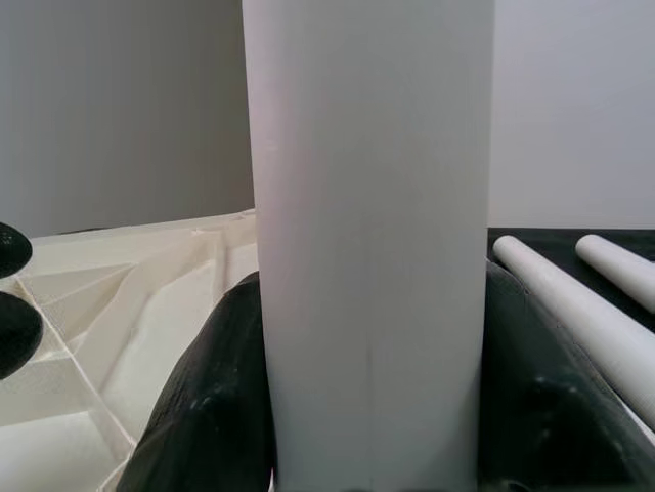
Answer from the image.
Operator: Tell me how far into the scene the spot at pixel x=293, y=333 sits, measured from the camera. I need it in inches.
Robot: 2.4 inches
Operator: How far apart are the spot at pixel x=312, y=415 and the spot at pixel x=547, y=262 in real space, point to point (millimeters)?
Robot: 409 millimeters
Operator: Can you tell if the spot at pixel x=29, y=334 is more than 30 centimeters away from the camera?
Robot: no
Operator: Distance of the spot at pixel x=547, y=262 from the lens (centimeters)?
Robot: 40.8 centimeters
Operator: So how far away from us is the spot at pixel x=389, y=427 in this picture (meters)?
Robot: 0.059 meters
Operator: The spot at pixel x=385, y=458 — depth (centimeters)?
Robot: 6.0 centimeters
